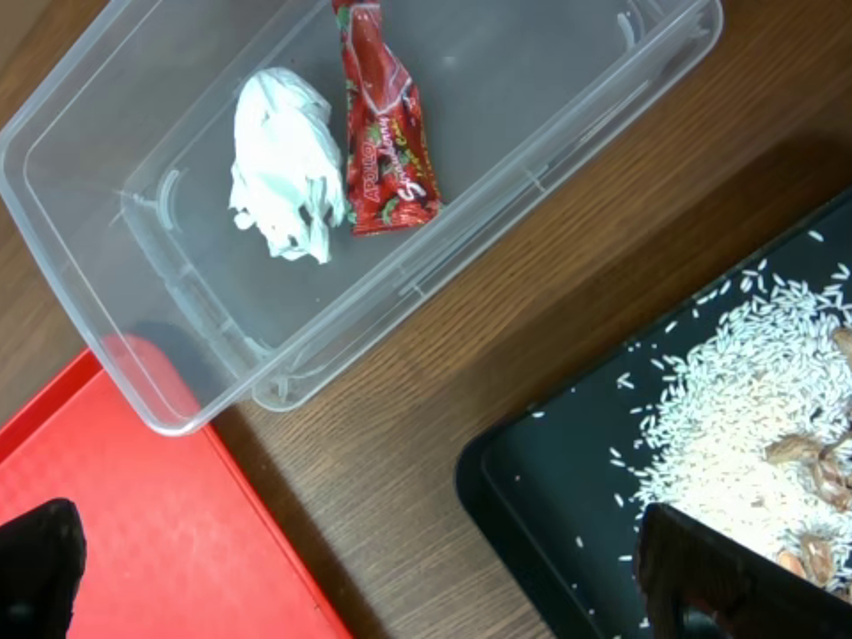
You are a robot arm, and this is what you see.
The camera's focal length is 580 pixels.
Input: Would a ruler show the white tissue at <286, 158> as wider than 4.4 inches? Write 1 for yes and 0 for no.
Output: 0
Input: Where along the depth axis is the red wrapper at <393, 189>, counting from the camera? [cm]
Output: 31.2 centimeters.
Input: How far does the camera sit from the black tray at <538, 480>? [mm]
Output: 305 millimeters.
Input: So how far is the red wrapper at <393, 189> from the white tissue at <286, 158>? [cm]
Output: 6.2 centimeters.
